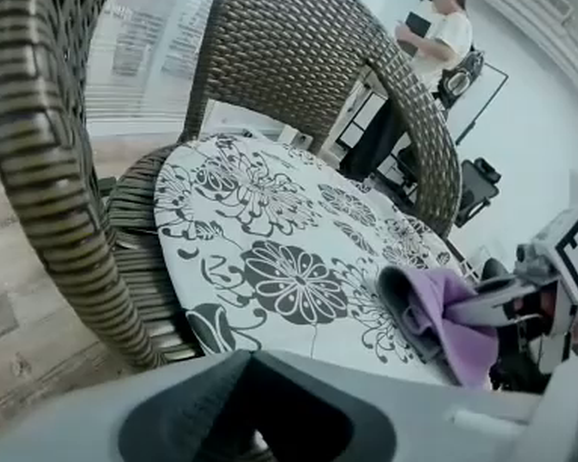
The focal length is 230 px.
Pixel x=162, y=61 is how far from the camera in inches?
29.8 inches.

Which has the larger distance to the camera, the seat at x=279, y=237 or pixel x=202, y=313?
The seat at x=279, y=237.

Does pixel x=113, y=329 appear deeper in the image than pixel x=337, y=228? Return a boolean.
False

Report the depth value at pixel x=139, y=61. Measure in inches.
27.1 inches.

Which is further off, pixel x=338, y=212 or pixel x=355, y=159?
Pixel x=355, y=159.

